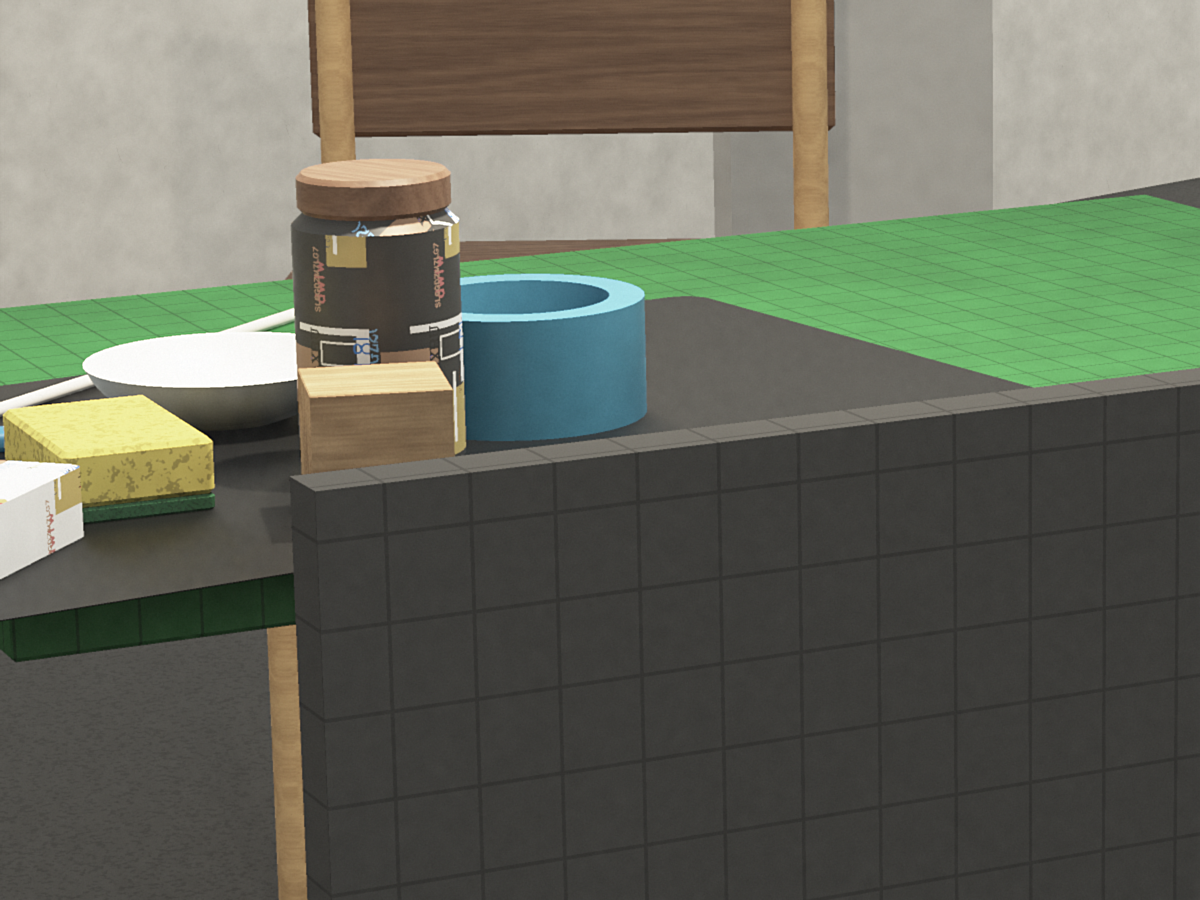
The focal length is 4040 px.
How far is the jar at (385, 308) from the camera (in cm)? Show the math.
True size ≈ 6.3 cm
Edge pixels: (294, 311), (460, 306)
Size in the image = √((460 − 294)² + (311 − 306)²) = 166 px
Depth = focal length × true size / size in the image = 4040 × 6.3 / 166 = 153.3 cm
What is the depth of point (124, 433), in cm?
149.6
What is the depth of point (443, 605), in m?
1.075
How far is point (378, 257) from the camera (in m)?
1.501
